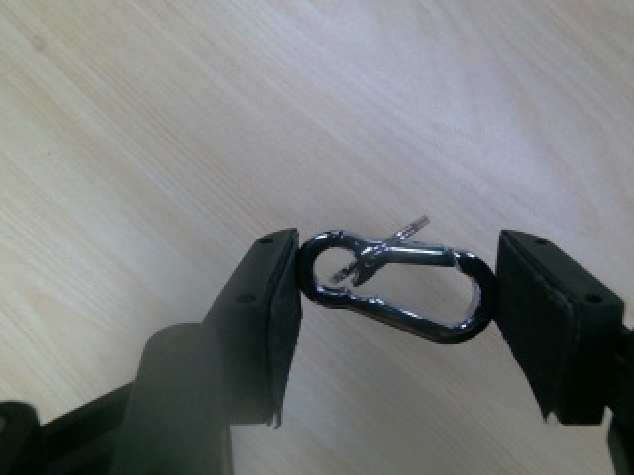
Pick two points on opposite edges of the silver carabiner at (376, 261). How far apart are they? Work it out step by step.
Real size ≈ 4.5 cm
Endpoints: (309, 240), (497, 301)
Size in the image = √((497 − 309)² + (301 − 240)²) = 198 px
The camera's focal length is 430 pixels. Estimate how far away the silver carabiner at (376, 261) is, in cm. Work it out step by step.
Depth = focal length × real size ÷ size in the image = 430 × 4.5 ÷ 198 = 9.8 cm
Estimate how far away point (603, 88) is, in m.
0.153
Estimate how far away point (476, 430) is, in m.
0.168
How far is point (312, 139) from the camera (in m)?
0.161
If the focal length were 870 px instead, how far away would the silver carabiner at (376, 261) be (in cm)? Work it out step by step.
Depth = focal length × real size ÷ size in the image = 870 × 4.5 ÷ 198 = 19.8 cm
